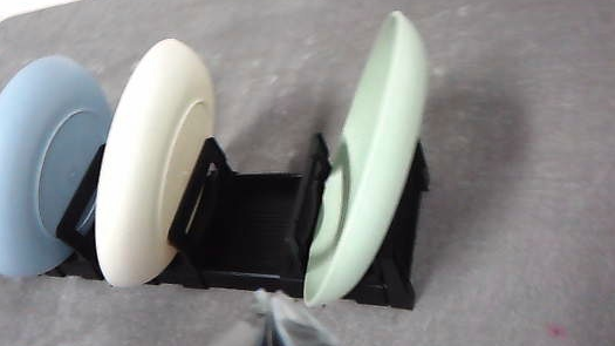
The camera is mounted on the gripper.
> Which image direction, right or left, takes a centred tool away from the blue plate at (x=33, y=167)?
Right
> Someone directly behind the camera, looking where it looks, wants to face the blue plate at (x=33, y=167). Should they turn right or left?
Left
